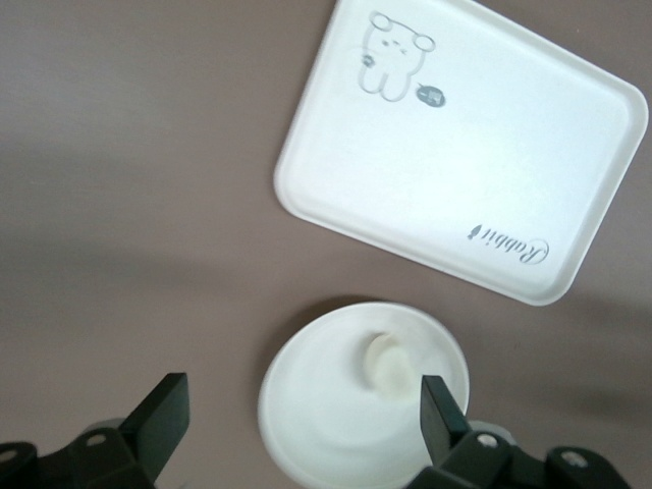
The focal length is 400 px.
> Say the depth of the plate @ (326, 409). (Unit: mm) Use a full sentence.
The camera is separated from the plate @ (326, 409) by 381 millimetres.
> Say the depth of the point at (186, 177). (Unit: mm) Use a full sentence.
The camera is separated from the point at (186, 177) by 332 millimetres.
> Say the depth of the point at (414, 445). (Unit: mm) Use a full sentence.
The camera is separated from the point at (414, 445) by 401 millimetres.
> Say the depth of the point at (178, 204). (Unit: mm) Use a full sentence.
The camera is separated from the point at (178, 204) by 335 millimetres.
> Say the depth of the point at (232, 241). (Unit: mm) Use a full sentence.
The camera is separated from the point at (232, 241) by 346 millimetres.
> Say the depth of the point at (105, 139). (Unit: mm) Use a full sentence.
The camera is separated from the point at (105, 139) by 318 millimetres.
